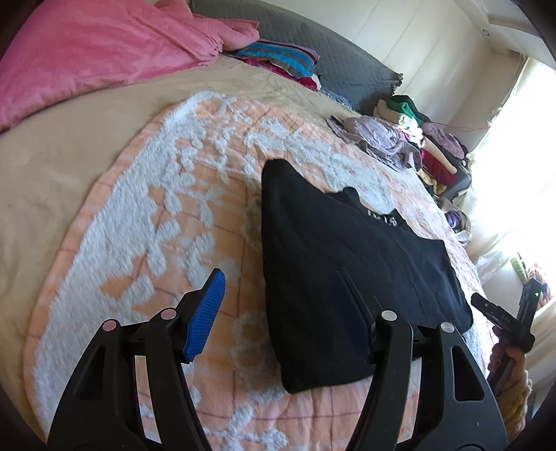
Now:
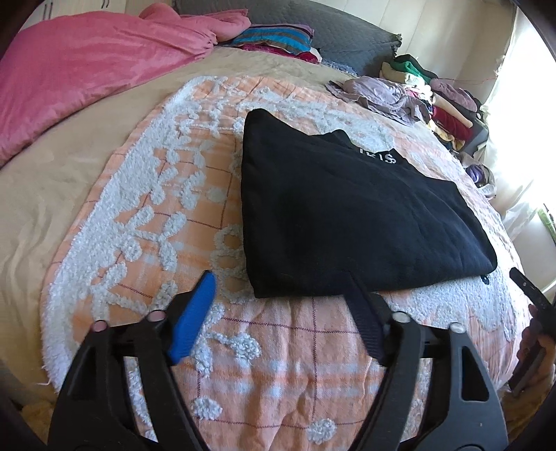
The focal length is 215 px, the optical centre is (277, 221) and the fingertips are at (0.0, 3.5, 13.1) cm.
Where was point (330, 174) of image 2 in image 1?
[346, 247]
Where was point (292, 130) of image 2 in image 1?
[310, 188]
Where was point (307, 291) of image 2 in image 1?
[327, 381]
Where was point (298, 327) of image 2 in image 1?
[319, 415]
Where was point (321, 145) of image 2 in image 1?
[336, 207]
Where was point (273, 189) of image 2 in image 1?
[297, 271]
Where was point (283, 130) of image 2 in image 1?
[302, 187]
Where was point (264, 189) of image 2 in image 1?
[289, 271]
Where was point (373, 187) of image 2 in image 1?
[383, 262]
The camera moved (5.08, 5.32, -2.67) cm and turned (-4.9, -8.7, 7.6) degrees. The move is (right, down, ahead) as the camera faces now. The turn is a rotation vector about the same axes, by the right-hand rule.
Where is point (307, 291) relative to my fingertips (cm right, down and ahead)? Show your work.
In image 1: (327, 381)
Lens distortion: too large to triangulate
Estimated depth ~ 14.0 cm
Right of the camera ~ 2.0 cm
Down from the camera ~ 4.8 cm
Offset = (right, down, depth) - fingertips = (2.0, 4.8, 14.0) - (0.0, 3.5, 13.1) = (2.0, 1.3, 0.9) cm
If I closed now, would that point be between the fingertips? maybe
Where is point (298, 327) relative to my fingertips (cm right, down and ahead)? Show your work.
In image 1: (319, 415)
Lens distortion: too large to triangulate
Estimated depth ~ 13.7 cm
Right of the camera ~ 1.4 cm
Down from the camera ~ 7.5 cm
Offset = (right, down, depth) - fingertips = (1.4, 7.5, 13.7) - (0.0, 3.5, 13.1) = (1.4, 4.0, 0.6) cm
If I closed now, would that point be between the fingertips? no
